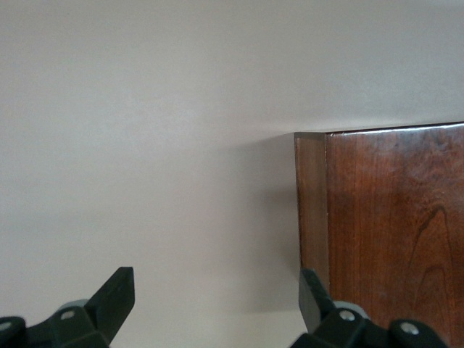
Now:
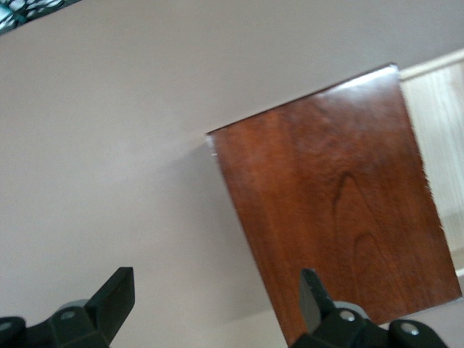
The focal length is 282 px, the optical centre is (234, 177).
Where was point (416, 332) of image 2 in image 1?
on the gripper
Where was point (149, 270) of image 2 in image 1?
[181, 245]
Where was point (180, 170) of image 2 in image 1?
[243, 156]
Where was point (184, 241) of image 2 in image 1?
[225, 225]
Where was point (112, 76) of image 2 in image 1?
[203, 43]
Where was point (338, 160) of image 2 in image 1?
[436, 193]
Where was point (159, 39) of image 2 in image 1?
[262, 21]
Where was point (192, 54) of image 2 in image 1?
[290, 46]
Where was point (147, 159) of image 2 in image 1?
[214, 136]
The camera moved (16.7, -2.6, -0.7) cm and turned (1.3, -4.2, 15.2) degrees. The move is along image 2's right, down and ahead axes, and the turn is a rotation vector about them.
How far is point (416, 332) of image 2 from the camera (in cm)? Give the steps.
In image 1: it moves with the camera, so can't triangulate
Estimated depth ≈ 9.3 cm
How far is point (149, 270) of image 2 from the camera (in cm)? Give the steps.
In image 1: (181, 245)
Lens distortion: small
Corrected for the turn = (181, 245) rotated by (-1.3, 4.2, -15.2) degrees = (222, 260)
Parallax in x = 222 - 149 = 73 px
Pixels from centre = 222 - 234 = -12 px
Depth = (focal length × move right - pixels from centre × move ahead) / parallax = (282 × 16.7 - (-12) × (-0.7)) / 73 = (4709.4 - 8.4) / 73 = 4701 / 73 = 64.4 cm
